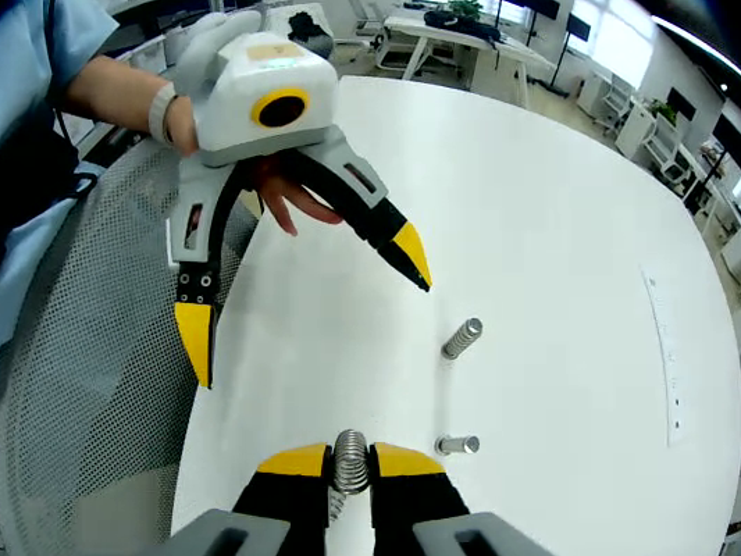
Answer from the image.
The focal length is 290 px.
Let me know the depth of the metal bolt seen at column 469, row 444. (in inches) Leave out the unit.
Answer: 6.4
